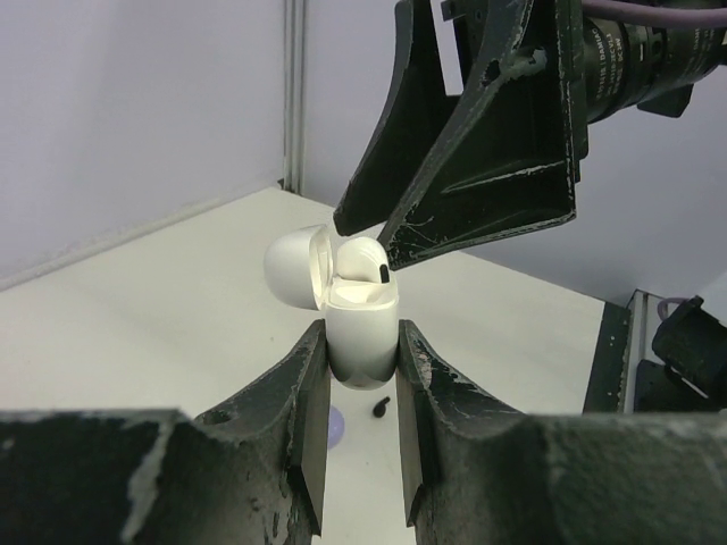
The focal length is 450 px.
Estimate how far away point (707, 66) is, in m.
0.213
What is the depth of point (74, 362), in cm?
48.4
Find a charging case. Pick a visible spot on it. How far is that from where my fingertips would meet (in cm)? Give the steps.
Where the fingertips would meet: at (363, 329), depth ≈ 14.9 cm
Charging case: at (359, 309), depth ≈ 11.3 cm
Ahead = object depth - fingertip depth = 11.3 - 14.9 = -3.6 cm
Right of the fingertips ≈ 0.0 cm
Down from the fingertips ≈ -1.0 cm
Straight-line distance = sqrt(ahead^2 + right^2 + down^2) = sqrt((-3.6)^2 + 0.0^2 + (-1.0)^2) = 3.7 cm
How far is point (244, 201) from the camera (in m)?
0.892
